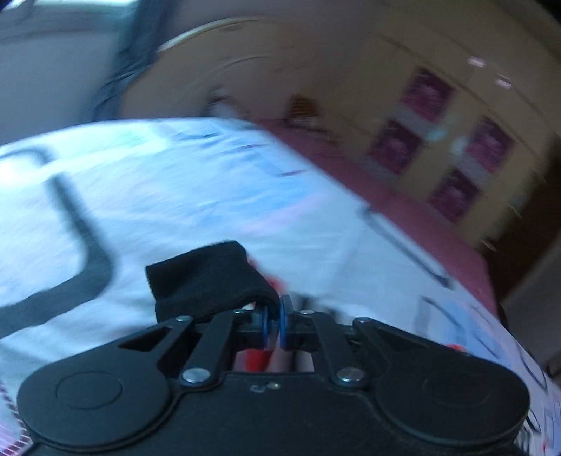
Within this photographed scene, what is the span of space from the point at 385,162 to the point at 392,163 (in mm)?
65

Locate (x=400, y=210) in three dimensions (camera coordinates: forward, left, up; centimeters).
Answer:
(140.9, -69.7, 10.3)

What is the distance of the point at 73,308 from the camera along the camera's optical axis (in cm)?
12.9

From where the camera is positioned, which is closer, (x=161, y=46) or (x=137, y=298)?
(x=137, y=298)

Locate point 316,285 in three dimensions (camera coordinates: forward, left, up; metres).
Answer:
(0.273, -0.039, -0.061)

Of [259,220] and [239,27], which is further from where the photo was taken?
[239,27]

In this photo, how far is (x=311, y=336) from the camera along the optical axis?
3.71 inches

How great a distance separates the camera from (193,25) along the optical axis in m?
0.68

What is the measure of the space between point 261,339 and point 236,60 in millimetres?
1176

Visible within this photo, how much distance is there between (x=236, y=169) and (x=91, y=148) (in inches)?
8.24

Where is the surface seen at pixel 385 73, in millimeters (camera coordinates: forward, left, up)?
(1923, -957, 1403)

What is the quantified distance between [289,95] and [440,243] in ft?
4.31

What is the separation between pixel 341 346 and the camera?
0.07 metres

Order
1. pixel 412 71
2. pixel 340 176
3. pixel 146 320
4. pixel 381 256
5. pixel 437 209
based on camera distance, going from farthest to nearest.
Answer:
pixel 437 209 → pixel 412 71 → pixel 340 176 → pixel 381 256 → pixel 146 320

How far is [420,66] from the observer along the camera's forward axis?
69.04 inches

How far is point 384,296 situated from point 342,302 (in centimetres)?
8.6

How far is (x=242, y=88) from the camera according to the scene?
1.13 metres

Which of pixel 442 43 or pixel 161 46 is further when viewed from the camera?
pixel 442 43

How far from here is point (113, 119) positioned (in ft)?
2.04

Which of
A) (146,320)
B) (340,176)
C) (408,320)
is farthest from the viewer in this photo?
(340,176)

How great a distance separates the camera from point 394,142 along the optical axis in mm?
2155

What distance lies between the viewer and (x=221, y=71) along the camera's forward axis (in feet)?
3.10

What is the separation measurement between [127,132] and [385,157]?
7.649 feet
